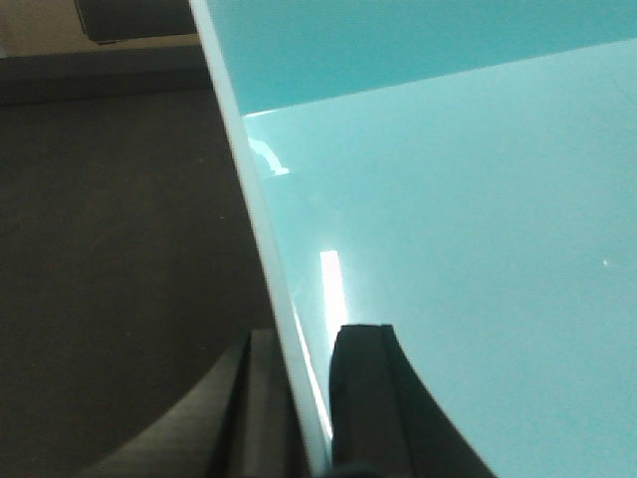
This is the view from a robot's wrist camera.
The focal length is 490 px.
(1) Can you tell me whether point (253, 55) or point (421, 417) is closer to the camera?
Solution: Should be point (421, 417).
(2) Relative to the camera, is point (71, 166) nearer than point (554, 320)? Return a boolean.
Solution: false
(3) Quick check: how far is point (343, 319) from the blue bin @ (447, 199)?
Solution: The distance is about 0.075 meters.
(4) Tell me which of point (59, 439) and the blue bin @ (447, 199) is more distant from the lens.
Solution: Point (59, 439) is the farther one.
